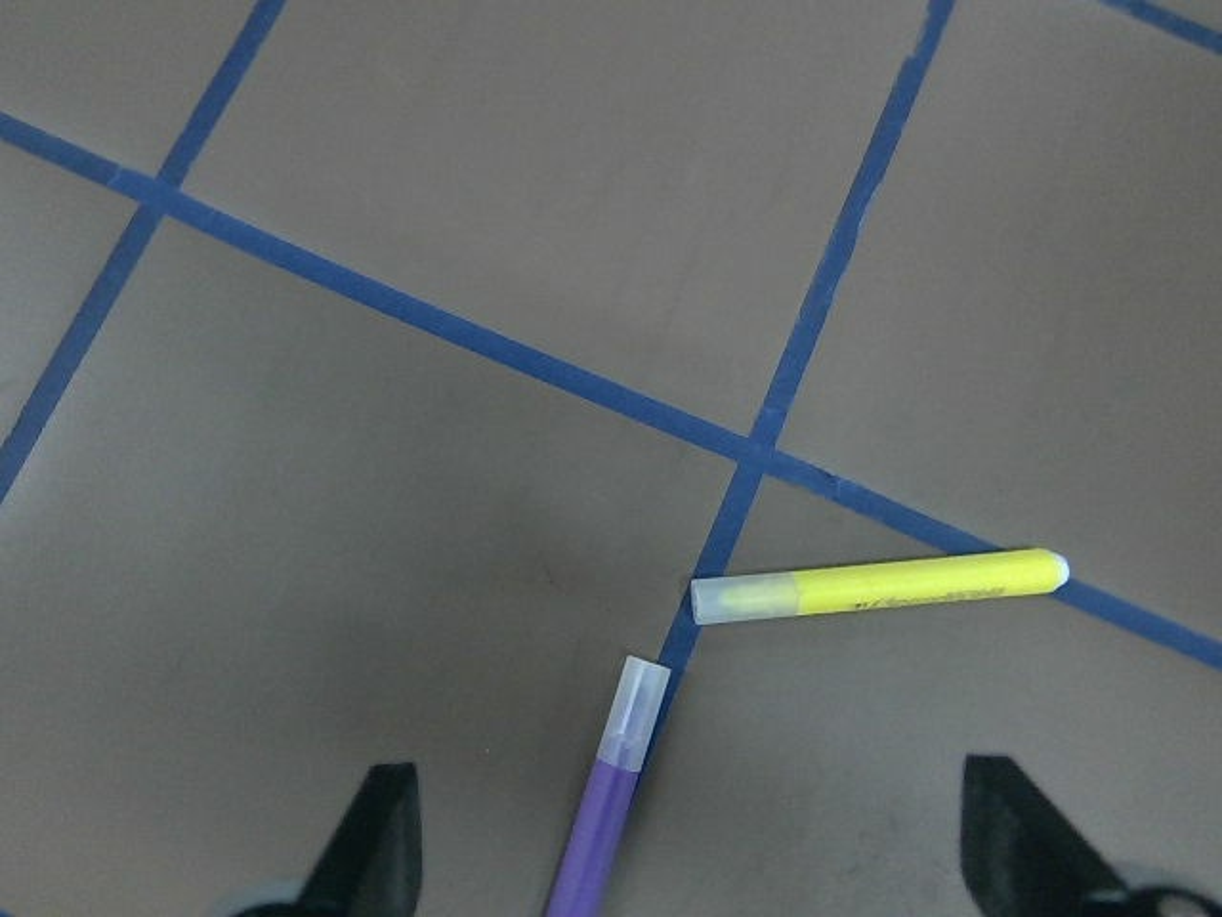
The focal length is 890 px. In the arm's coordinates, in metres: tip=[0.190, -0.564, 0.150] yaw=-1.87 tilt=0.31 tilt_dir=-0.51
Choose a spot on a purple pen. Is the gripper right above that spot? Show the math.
Purple pen: pixel (583, 874)
Where the gripper would land: (631, 711)
Gap right in the picture: about -0.017 m
Gap up in the picture: about -0.050 m
Picture right, in the arm's axes = (cos(yaw), sin(yaw)) = (cos(-1.87), sin(-1.87)) = (-0.295, -0.956)
Picture up, in the arm's axes = (-sin(yaw), cos(yaw)) = (0.956, -0.295)
Move = gap right * picture right + gap up * picture up = -0.017 * (-0.295, -0.956) + (-0.050) * (0.956, -0.295) = (-0.043, 0.031) m
Target = tip + move = (0.190, -0.564) + (-0.043, 0.031) = (0.147, -0.533) m
Distance to move = sqrt((-0.043)^2 + 0.031^2) = 0.053 m
Lined up (within 0.02 m)? 0.053 >= 0.02, so no
